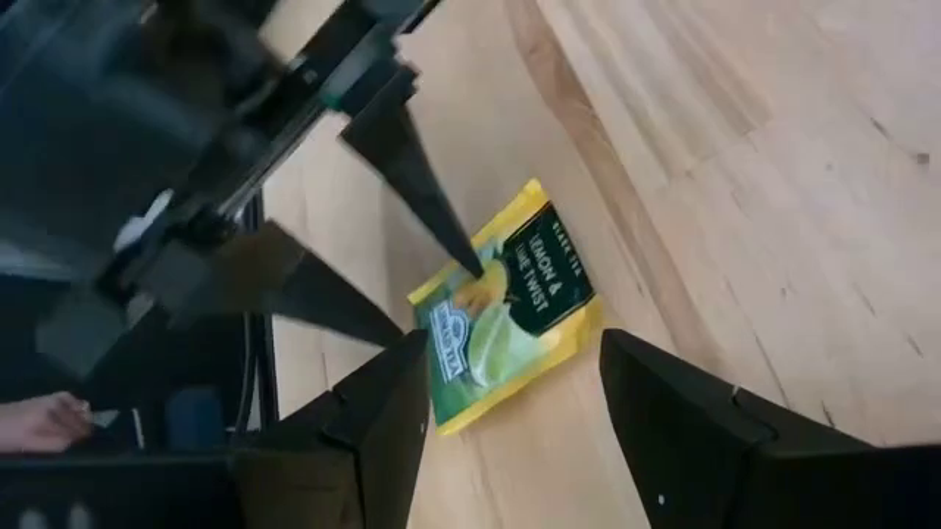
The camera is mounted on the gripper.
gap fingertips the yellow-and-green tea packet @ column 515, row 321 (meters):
0.06
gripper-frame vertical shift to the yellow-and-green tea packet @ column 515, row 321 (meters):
down by 0.02
